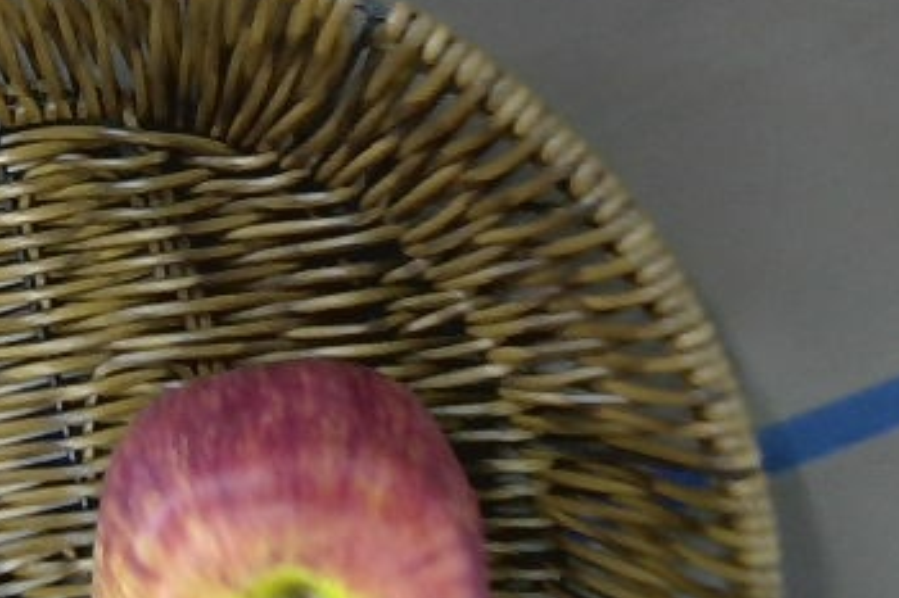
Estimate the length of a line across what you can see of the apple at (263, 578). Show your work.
Actual size ≈ 6.7 cm
Edge pixels: (93, 578), (486, 578)
Size in pixels = 486 - 93 = 393 px
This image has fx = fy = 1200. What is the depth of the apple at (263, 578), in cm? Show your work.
Depth = focal length * actual size / size in pixels = 1200 * 6.7 / 393 = 20.5 cm
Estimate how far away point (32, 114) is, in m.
0.243
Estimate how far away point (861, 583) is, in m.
0.257
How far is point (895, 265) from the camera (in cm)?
24.4
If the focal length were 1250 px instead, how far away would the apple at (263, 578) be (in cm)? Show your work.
Depth = focal length * actual size / size in pixels = 1250 * 6.7 / 393 = 21.3 cm
